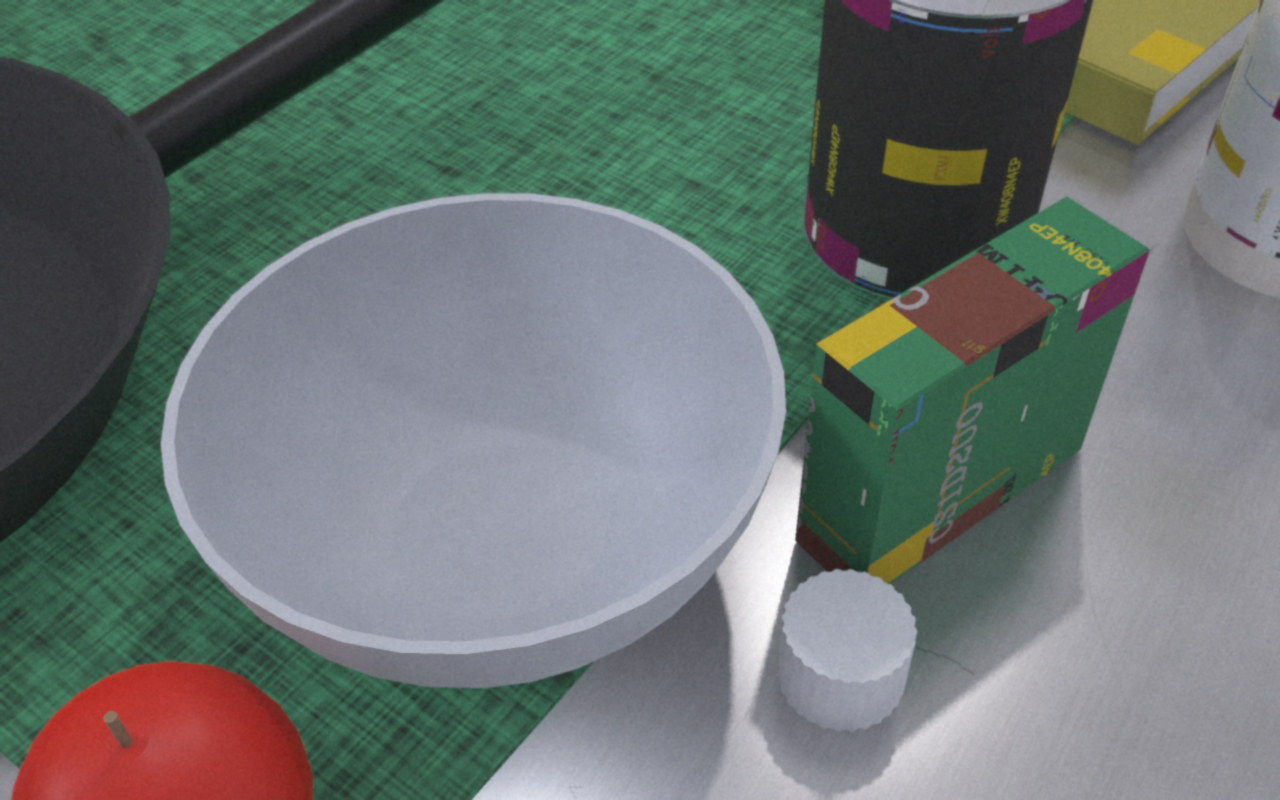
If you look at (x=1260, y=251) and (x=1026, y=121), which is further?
(x=1260, y=251)

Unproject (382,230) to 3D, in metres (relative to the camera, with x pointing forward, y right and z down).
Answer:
(0.366, -0.071, -0.047)

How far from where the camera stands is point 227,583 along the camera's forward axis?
0.286 metres

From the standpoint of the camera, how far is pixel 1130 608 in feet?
1.140

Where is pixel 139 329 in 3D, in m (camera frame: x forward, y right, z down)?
(0.371, -0.140, -0.020)

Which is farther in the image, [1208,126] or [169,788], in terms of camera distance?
[1208,126]

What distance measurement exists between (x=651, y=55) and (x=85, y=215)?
21.8cm

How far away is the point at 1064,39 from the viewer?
14.10 inches

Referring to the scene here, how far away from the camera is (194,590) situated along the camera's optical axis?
1.163ft

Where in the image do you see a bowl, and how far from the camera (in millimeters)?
(475, 436), 383 millimeters

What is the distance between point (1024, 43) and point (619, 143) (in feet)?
0.563

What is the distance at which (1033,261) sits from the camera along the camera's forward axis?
1.063ft

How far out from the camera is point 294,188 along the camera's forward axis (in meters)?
0.470

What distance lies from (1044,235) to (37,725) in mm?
277

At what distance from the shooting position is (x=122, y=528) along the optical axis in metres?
0.369

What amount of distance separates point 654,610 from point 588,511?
0.082 metres

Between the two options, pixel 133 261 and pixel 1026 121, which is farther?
pixel 133 261

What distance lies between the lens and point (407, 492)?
0.371m
